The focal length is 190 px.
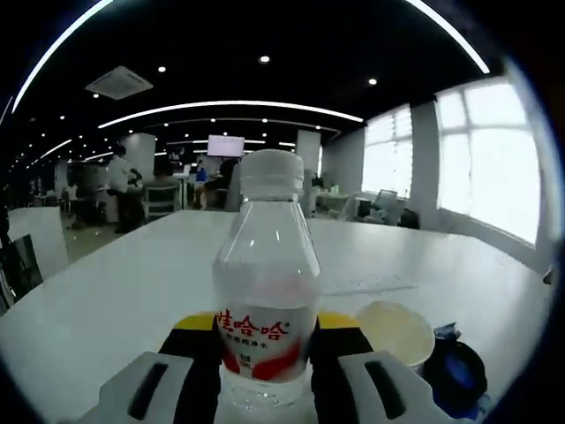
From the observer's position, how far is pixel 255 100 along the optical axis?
3.625 metres

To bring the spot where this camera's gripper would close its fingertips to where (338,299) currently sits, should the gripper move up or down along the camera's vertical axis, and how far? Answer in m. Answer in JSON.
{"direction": "down", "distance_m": 0.074}

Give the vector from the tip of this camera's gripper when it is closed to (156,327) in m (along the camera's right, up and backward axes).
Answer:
(-0.147, -0.083, -0.053)

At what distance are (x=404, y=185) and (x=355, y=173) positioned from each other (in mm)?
1833

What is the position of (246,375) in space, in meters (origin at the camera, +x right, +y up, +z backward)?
(-0.014, -0.080, -0.074)

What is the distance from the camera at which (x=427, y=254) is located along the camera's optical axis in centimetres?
44.6

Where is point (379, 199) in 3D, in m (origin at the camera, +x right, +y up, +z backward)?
(1.612, 0.363, -2.519)

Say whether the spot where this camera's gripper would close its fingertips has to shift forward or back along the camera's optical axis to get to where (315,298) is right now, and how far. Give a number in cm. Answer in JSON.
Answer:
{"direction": "back", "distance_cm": 4.8}

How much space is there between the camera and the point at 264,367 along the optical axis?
71 millimetres

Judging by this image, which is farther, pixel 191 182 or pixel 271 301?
pixel 191 182

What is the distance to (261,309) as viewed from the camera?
6.9 centimetres

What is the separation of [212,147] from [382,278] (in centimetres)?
328.2

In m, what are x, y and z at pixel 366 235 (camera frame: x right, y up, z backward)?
(0.341, -0.045, -0.625)

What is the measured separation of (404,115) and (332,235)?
11.597ft

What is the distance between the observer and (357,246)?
0.511m

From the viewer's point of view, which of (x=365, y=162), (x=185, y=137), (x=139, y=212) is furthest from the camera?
(x=185, y=137)

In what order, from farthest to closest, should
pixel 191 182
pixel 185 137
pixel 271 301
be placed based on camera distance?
1. pixel 185 137
2. pixel 191 182
3. pixel 271 301

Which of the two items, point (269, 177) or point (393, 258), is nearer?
point (269, 177)

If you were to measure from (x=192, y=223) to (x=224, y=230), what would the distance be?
0.507 feet

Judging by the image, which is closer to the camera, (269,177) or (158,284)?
(269,177)

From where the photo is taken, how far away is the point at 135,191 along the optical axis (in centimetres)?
273.8

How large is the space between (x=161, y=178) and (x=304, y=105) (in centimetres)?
343.7

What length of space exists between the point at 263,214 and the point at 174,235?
521mm

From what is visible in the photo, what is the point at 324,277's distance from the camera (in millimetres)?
342

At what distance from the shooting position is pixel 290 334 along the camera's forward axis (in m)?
0.070

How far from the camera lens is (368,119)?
3755 millimetres

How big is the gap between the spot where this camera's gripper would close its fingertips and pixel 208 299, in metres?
0.177
